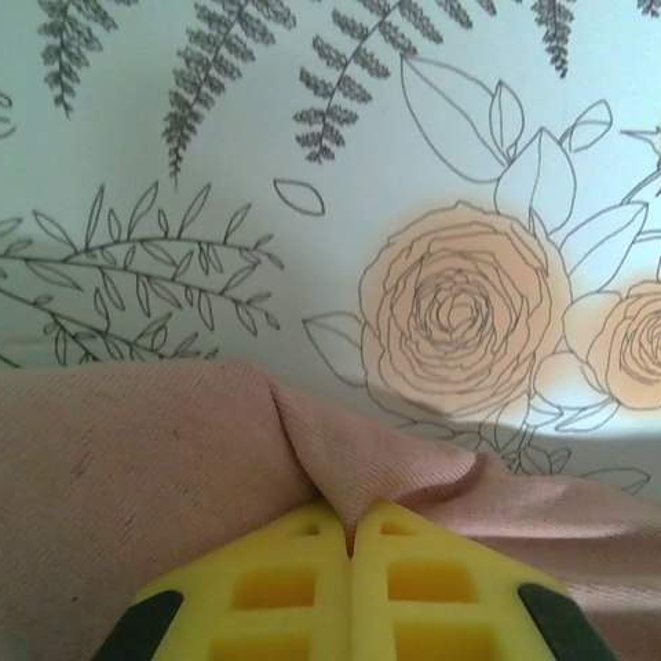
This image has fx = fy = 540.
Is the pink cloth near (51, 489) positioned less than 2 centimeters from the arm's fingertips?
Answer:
No
